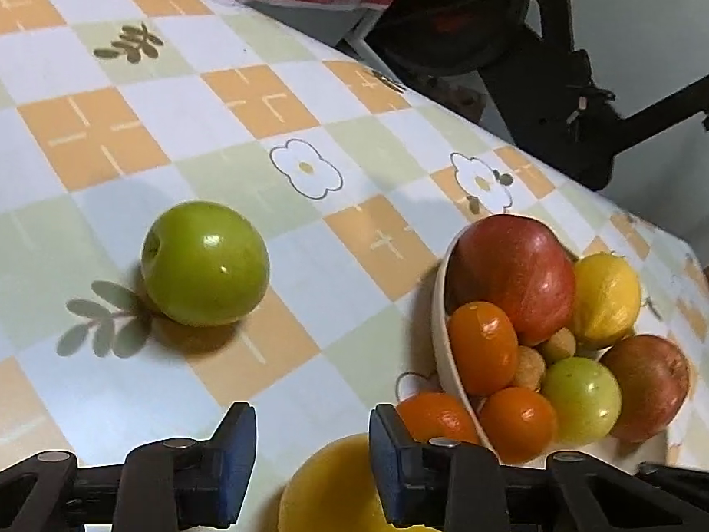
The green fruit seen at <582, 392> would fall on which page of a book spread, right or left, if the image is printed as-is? right
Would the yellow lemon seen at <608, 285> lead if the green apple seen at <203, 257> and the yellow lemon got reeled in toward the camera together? no
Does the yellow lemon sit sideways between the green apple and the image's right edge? yes
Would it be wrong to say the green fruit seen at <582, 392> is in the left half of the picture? yes
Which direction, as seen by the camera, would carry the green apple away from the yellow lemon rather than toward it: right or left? left
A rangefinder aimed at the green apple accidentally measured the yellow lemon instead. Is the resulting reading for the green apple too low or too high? too high
